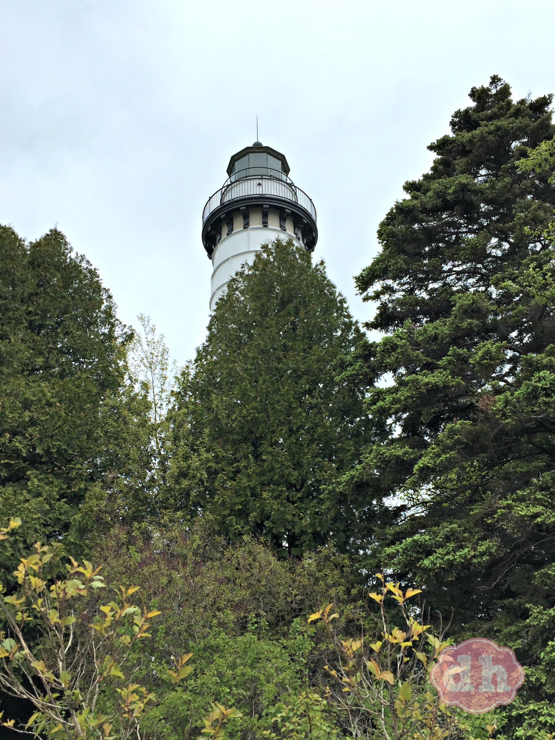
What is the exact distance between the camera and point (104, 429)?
14.1 m

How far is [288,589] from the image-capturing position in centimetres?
943

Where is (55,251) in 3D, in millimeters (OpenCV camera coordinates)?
(-6183, -3287, 16344)

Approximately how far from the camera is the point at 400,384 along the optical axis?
440 inches

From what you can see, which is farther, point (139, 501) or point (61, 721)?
point (139, 501)

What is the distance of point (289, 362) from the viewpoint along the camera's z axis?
1383 centimetres

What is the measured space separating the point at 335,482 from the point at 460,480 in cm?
244

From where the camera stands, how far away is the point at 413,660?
26.5 feet

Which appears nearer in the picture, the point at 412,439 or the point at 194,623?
the point at 194,623

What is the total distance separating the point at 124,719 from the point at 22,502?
6.59 meters

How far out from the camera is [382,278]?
13.5 metres

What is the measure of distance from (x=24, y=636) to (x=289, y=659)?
601 cm

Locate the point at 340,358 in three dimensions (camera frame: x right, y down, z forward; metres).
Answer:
(1.44, -0.27, 13.51)

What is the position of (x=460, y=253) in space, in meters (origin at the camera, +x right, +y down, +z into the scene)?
(3.77, -2.41, 12.12)

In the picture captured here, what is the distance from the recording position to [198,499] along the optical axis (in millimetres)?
12883

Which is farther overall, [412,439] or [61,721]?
[412,439]

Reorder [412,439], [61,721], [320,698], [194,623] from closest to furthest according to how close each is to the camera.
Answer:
[61,721], [320,698], [194,623], [412,439]

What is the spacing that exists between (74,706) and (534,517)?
7.51 m

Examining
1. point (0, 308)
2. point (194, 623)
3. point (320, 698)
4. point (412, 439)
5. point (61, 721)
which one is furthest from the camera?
point (0, 308)

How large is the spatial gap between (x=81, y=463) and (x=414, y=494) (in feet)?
24.5

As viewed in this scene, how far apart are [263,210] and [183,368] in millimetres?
13080

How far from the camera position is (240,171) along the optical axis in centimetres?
3083

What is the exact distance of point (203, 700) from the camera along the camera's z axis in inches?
266
